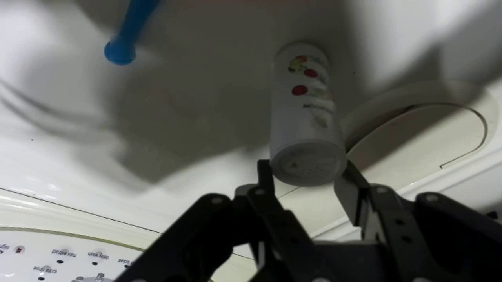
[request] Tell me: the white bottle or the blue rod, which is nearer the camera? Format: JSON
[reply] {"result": "white bottle"}
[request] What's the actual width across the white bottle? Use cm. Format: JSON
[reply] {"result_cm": 3.6}
